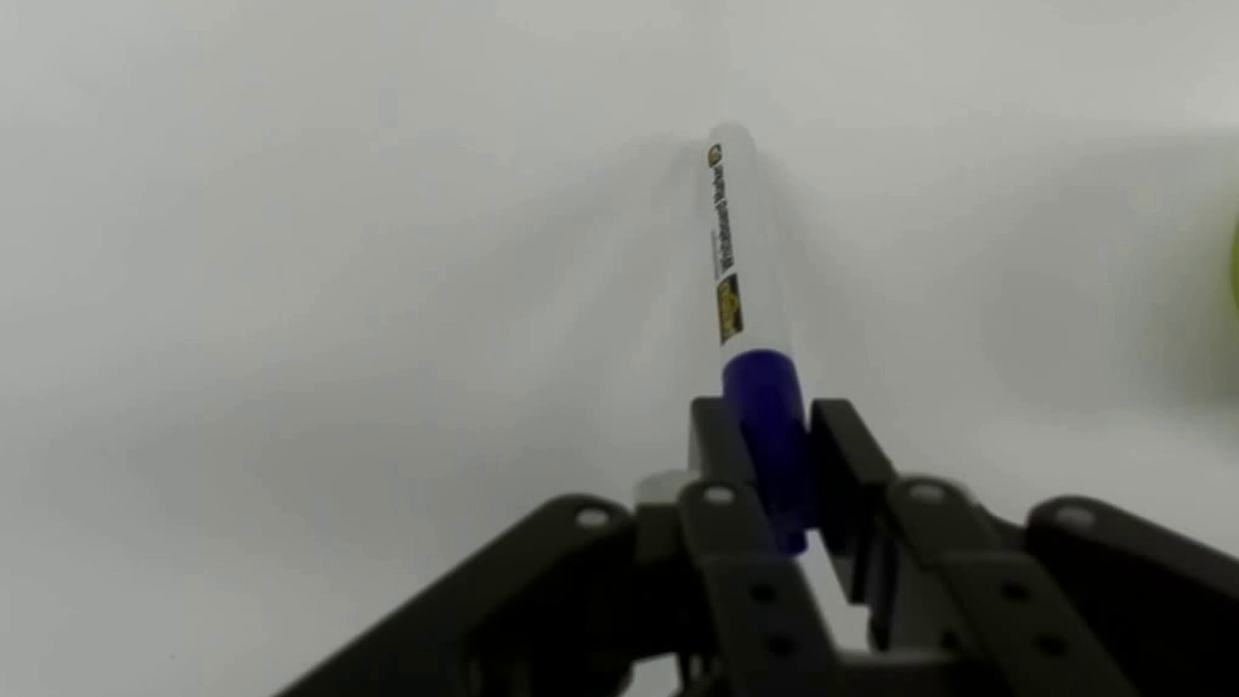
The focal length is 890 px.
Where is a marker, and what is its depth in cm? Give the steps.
Pixel: (761, 385)
Endpoints: (719, 345), (788, 334)
Apparent span = sqrt((788 - 719)**2 + (345 - 334)**2) = 70 px
True span ~ 1.4 cm
Distance = focal length * true span / apparent span = 890 * 1.4 / 70 = 17.8 cm
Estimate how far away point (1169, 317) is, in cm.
27.1
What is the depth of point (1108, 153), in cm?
26.2
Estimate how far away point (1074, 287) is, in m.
0.268
